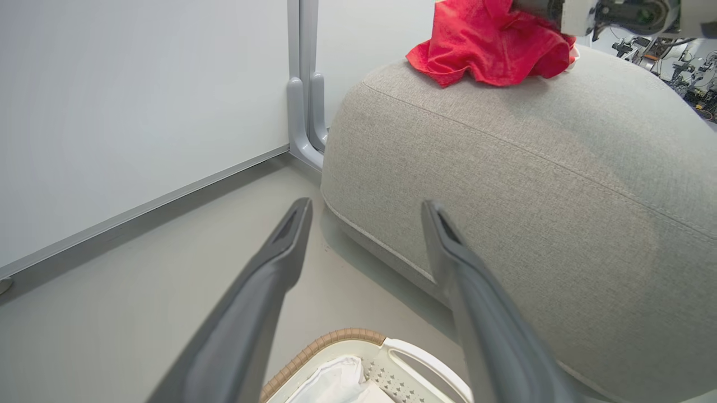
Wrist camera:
(1) Check whether the distance from the camera to the point at <381, 318> exceeds 20 cm.
Solution: yes
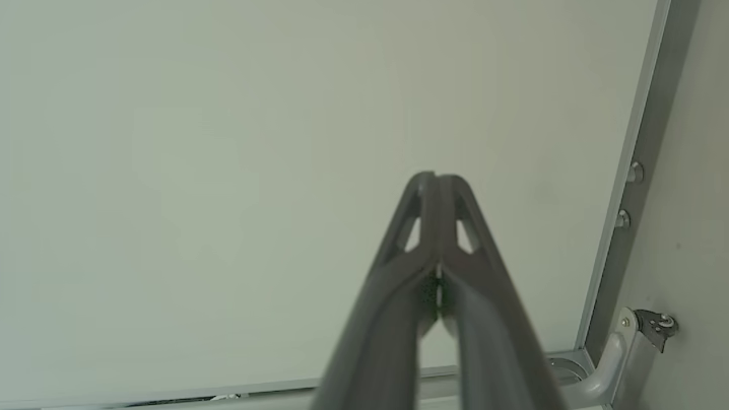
(2) Check whether the distance from the camera to the point at <181, 391> exceeds 200 cm.
Solution: no
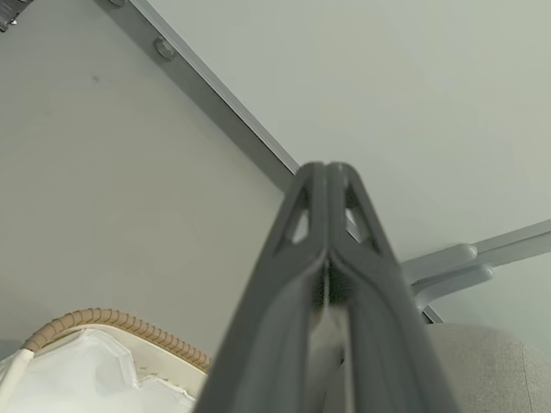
(3) Check whether the distance from the camera to the point at <44, 294> exceeds 100 cm.
Solution: no
